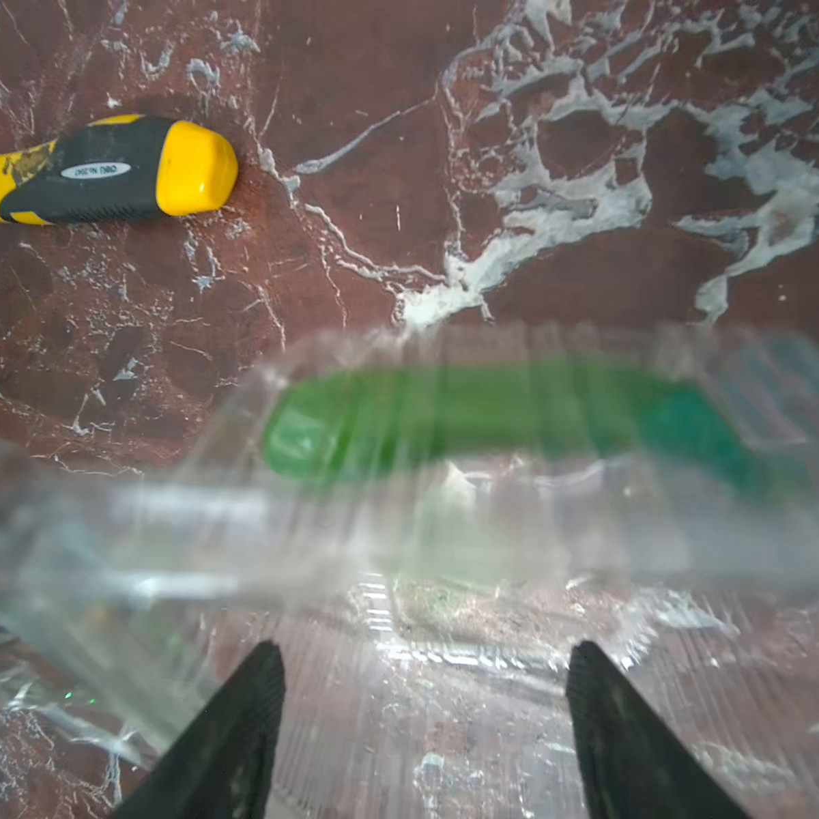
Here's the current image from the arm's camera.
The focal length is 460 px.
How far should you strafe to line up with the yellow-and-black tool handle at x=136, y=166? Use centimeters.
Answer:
11.5 cm left
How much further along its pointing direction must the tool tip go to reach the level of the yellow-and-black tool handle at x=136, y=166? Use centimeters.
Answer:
13.7 cm
